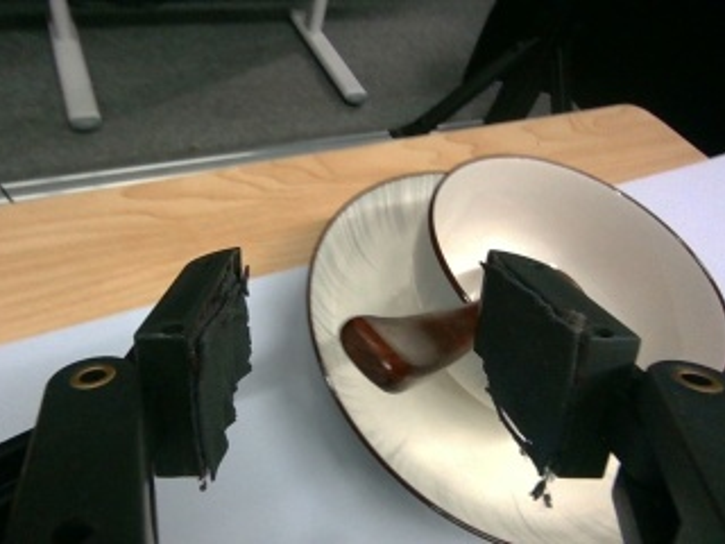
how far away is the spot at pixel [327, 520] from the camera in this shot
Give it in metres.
0.175 meters.
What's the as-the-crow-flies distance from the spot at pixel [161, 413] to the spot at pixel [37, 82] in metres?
1.433 meters.
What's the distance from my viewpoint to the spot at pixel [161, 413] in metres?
0.071 meters.
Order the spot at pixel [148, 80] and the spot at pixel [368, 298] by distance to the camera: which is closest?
The spot at pixel [368, 298].
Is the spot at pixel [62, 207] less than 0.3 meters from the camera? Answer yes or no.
Yes.
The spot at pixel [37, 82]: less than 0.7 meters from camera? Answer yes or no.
No.
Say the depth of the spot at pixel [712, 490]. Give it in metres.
0.055 meters.
